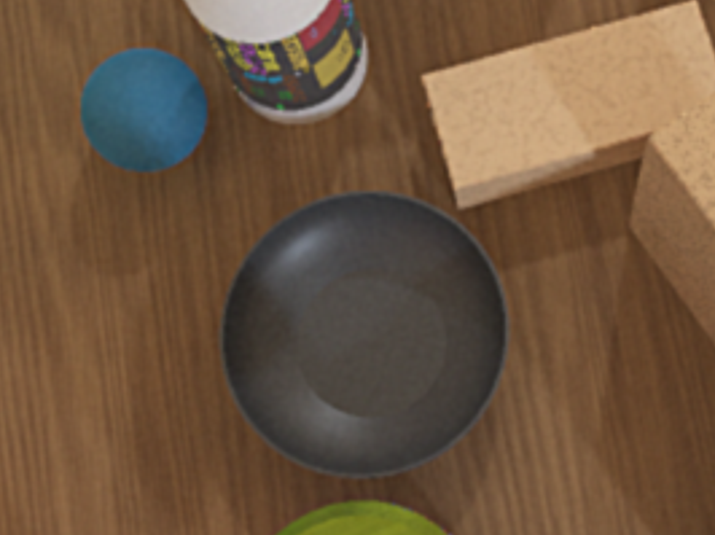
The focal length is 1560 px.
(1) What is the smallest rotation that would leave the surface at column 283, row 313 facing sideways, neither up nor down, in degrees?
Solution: 62 degrees
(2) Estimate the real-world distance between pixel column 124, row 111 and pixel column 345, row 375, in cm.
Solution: 11.5 cm
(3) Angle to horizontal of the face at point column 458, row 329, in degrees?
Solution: 26 degrees
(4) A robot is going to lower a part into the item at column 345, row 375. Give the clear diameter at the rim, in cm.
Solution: 9.3 cm
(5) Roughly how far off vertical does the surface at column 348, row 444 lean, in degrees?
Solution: 56 degrees
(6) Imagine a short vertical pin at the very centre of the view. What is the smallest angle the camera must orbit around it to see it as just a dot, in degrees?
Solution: 14 degrees
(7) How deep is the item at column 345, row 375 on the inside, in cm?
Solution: 2.3 cm
